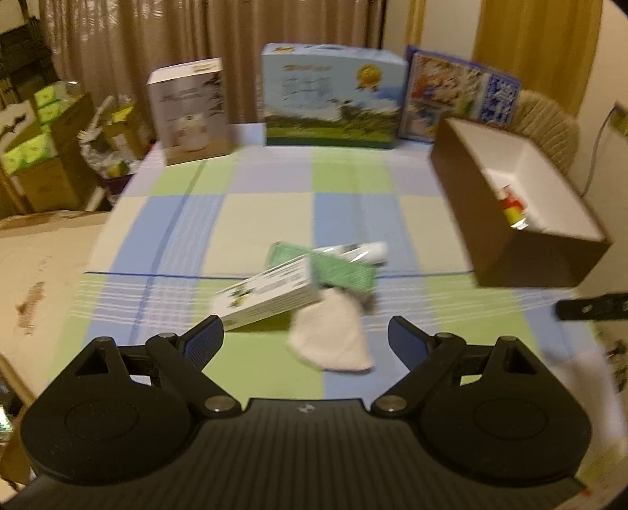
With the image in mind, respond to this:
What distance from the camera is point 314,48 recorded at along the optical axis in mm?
476

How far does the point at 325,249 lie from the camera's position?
37.9 cm

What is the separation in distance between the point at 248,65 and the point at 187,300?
1.33 meters

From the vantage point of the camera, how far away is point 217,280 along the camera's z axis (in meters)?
0.35

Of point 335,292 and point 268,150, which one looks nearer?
point 335,292

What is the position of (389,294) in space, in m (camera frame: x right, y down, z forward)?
(0.103, 0.056, 0.348)

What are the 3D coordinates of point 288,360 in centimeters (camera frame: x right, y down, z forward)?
(-1.9, 11.6, 28.8)

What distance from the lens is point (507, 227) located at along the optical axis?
0.29 metres

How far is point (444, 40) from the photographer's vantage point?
626mm

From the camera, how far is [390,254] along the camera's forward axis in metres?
0.39

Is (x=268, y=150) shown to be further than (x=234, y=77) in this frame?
No

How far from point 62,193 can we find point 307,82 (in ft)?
3.24

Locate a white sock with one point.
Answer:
(329, 341)

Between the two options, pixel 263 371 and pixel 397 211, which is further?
pixel 397 211

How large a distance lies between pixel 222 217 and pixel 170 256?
0.330 feet

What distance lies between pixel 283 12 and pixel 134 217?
4.173ft

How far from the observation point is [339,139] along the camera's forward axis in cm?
57.5

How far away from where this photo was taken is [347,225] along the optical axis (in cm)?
42.9
